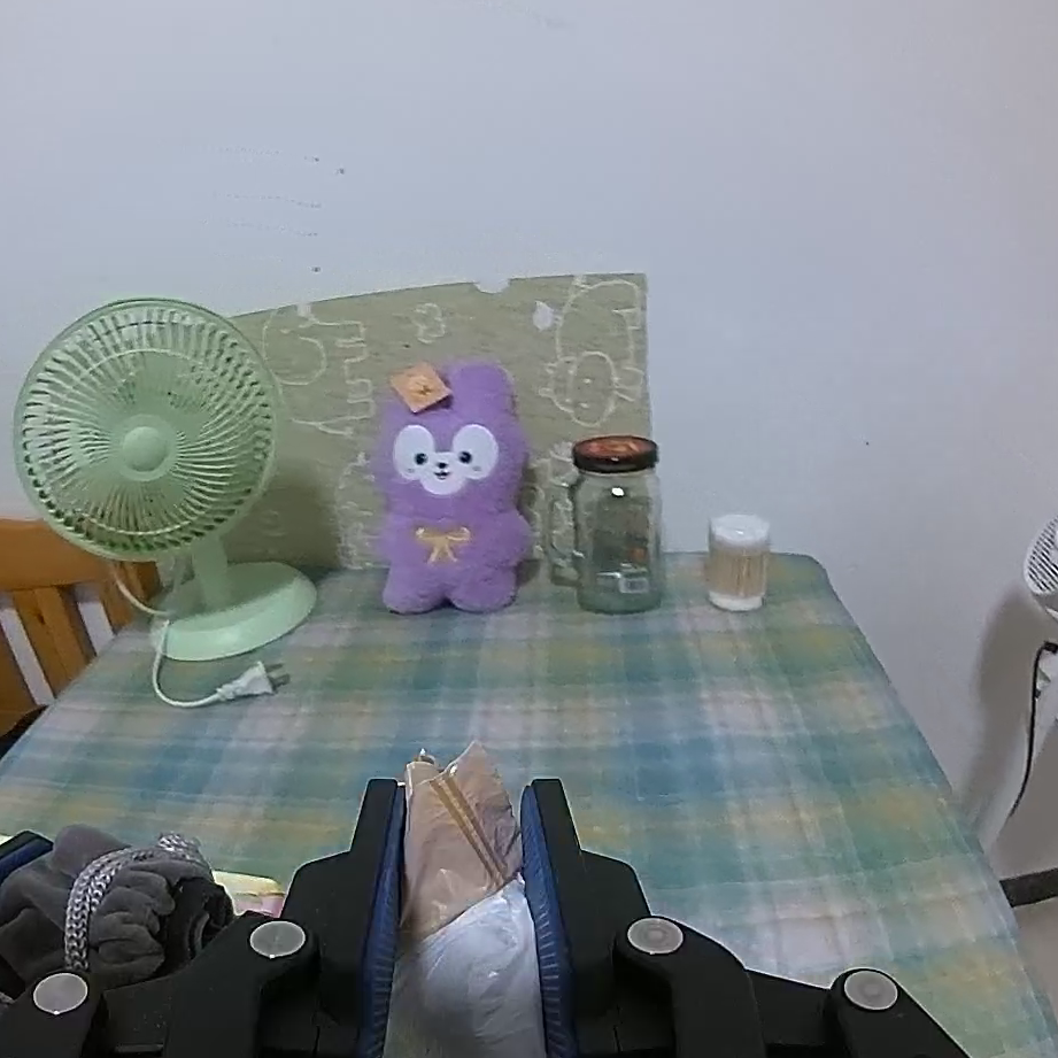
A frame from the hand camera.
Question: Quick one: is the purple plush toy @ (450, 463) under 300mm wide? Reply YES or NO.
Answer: YES

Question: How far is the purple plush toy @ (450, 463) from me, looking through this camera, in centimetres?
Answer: Maybe 59.3cm.

